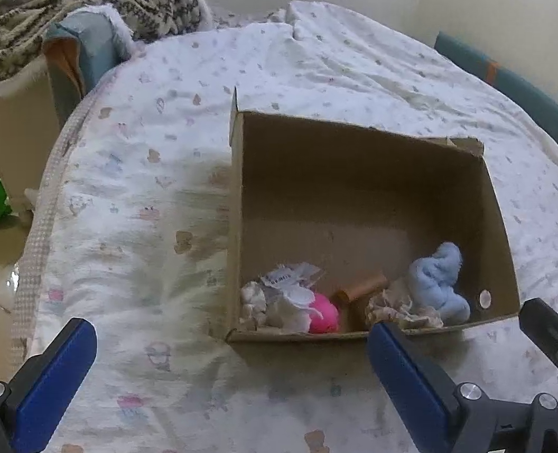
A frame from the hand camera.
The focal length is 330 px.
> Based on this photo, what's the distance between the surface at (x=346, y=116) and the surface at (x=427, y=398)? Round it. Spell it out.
sixty-five centimetres
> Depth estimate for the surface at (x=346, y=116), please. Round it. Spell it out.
sixty-six centimetres
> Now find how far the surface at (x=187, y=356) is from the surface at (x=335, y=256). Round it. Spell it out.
eighteen centimetres
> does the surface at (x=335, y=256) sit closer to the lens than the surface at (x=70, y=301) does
no
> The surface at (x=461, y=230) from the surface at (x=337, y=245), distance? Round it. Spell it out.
sixteen centimetres
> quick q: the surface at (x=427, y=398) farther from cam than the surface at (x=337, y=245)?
no
